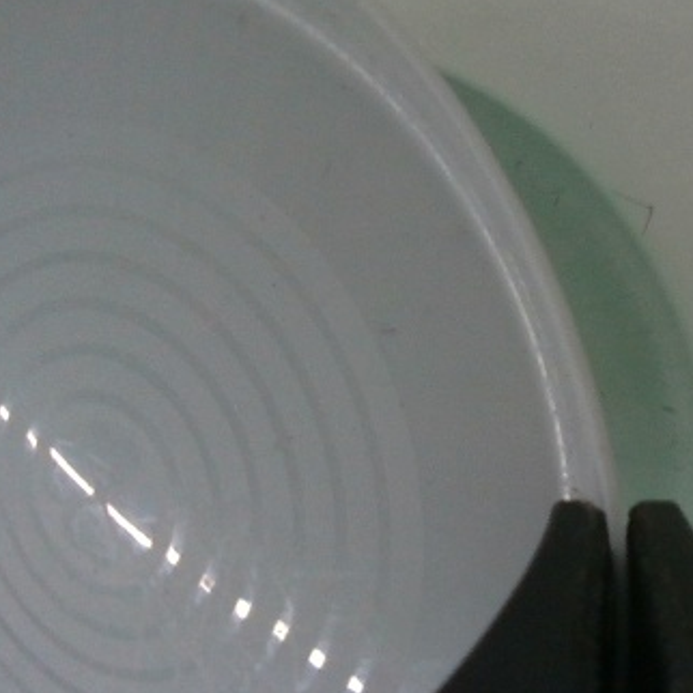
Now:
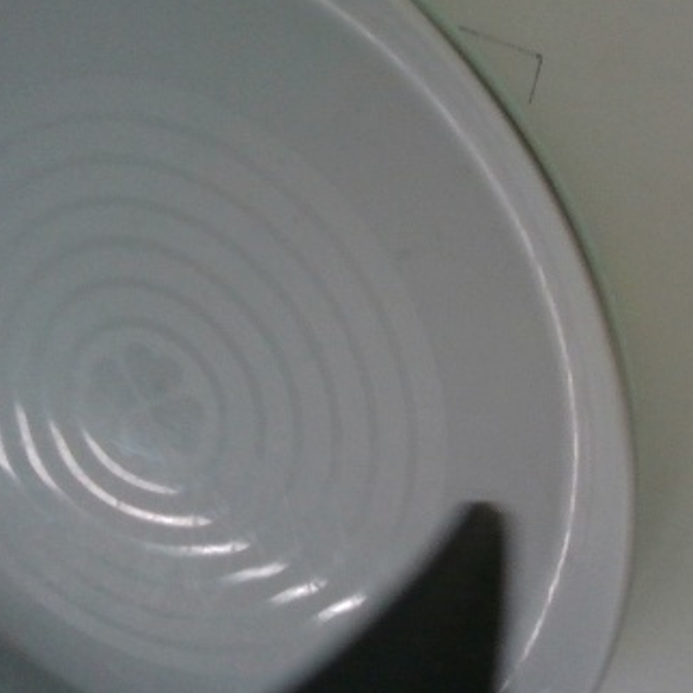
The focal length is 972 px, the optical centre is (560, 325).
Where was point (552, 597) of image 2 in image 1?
hidden
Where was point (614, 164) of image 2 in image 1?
out of view
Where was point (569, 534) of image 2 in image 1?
hidden
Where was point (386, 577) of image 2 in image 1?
on the gripper
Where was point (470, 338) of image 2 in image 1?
[573, 408]
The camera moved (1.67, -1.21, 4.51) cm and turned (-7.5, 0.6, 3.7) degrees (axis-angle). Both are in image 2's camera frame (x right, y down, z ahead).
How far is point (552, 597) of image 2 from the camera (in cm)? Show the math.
In image 1: hidden, so can't triangulate
Depth by eye: about 18.3 cm
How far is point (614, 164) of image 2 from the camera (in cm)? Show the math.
In image 1: out of view, so can't triangulate
Depth by eye: about 15.6 cm
